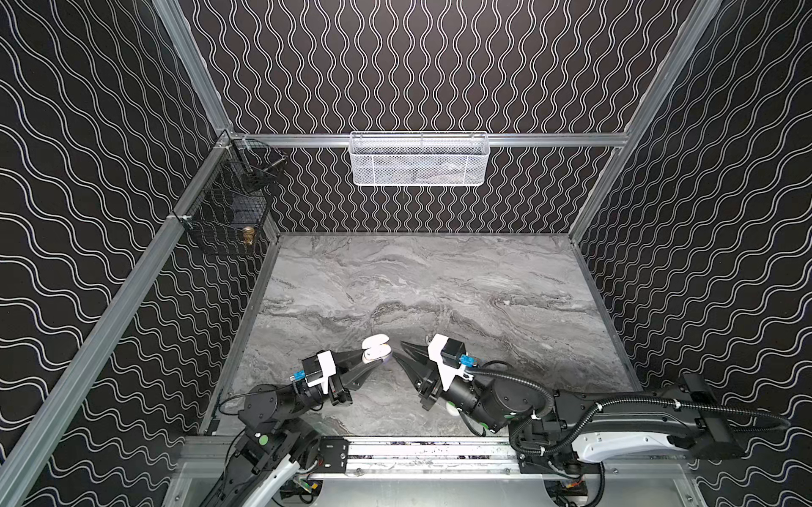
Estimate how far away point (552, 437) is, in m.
0.465
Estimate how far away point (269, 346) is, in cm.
94.3
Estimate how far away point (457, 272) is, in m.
1.126
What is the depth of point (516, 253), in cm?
117.1
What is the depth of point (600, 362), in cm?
91.2
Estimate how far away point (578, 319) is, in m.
1.001
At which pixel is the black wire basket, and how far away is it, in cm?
(236, 188), 101.8 cm
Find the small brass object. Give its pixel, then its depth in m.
(248, 232), 0.825 m
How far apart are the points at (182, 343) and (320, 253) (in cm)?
52.1
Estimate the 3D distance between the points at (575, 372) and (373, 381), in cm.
57.0
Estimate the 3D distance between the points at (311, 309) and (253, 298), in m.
0.251
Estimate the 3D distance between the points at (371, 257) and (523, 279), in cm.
54.3
